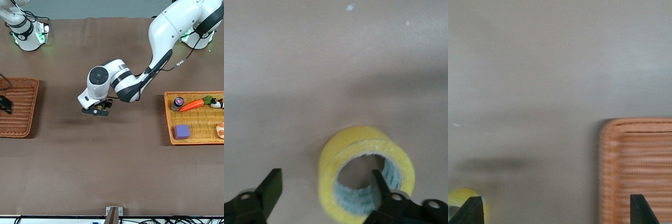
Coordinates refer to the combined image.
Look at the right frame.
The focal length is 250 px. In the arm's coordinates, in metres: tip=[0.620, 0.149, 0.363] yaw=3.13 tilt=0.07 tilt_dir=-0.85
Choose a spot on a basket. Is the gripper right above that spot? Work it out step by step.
Basket: at (668, 179)
Where the gripper would land: (574, 127)
Error right in the image ≈ 0.190 m
Error up in the image ≈ -0.109 m
Image right, in the arm's axes = (cos(yaw), sin(yaw)) = (cos(3.13), sin(3.13)) = (-1.000, 0.012)
Image up, in the arm's axes = (-sin(yaw), cos(yaw)) = (-0.012, -1.000)
Move = error right × image right + error up × image up = 0.190 × (-1.000, 0.012) + (-0.109) × (-0.012, -1.000) = (-0.189, 0.111) m
New position = tip + move = (0.620, 0.149) + (-0.189, 0.111) = (0.431, 0.260) m
Length of the move = √((-0.189)² + 0.111²) = 0.219 m
Lined up (within 0.02 m)? 0.219 ≥ 0.02, so no
